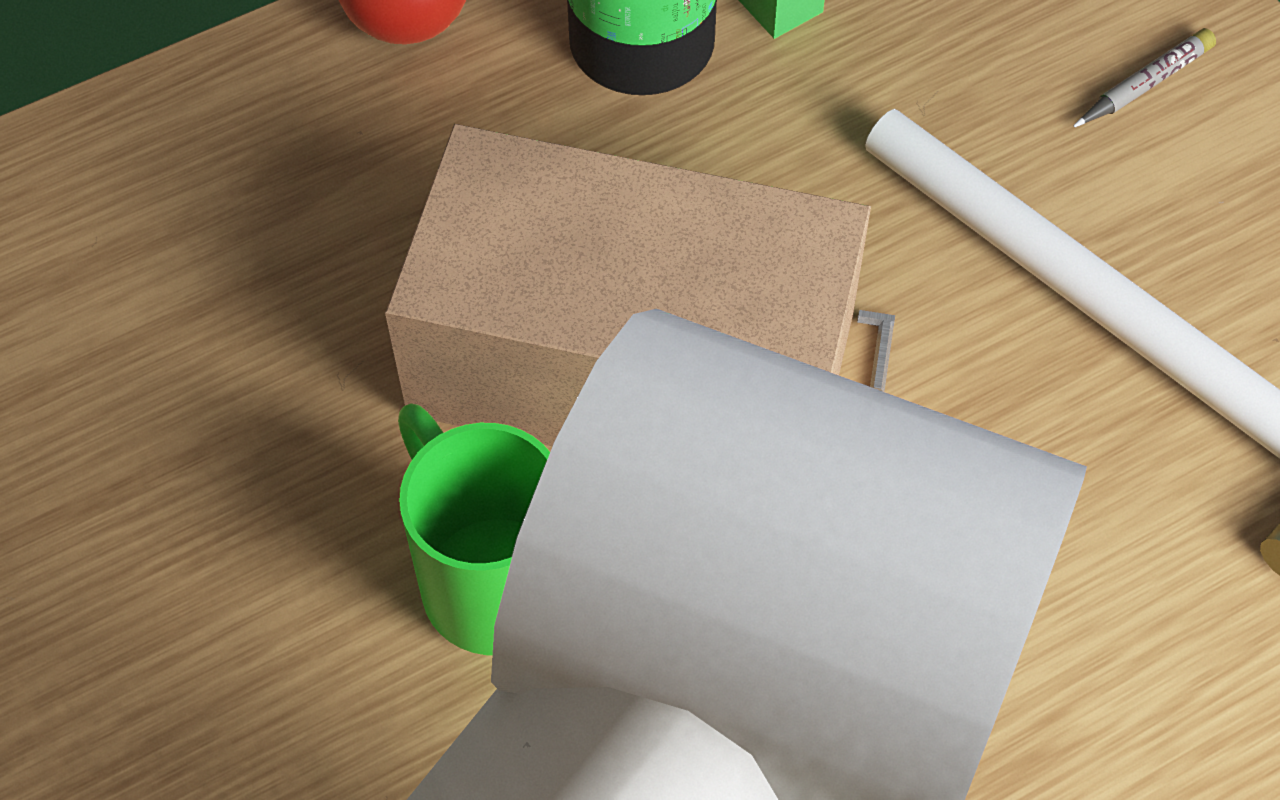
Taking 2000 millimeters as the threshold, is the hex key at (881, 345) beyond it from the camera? Nope.
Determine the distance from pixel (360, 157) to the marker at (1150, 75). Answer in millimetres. Roughly 401 millimeters.
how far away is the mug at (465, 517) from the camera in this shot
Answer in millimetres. I'd say 890 millimeters.
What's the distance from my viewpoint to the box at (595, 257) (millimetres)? Somewhere near 865 millimeters.
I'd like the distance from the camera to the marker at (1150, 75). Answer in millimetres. I'd estimate 1014 millimeters.
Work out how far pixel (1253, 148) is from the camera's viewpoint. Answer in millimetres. It's roughly 1005 millimeters from the lens.
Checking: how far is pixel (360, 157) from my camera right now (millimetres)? It's roughly 1004 millimeters from the lens.
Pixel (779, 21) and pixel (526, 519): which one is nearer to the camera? That would be pixel (526, 519).
